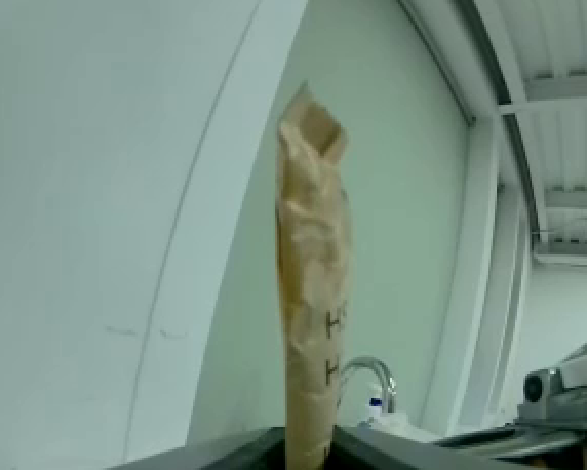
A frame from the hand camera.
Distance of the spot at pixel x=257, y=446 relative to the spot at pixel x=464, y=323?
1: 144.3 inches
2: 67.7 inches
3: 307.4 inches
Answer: 2
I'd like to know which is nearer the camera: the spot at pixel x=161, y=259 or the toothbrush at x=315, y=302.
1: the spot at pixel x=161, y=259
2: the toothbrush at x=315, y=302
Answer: 2
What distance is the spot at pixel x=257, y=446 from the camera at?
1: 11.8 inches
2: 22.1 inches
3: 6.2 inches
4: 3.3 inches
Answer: 4
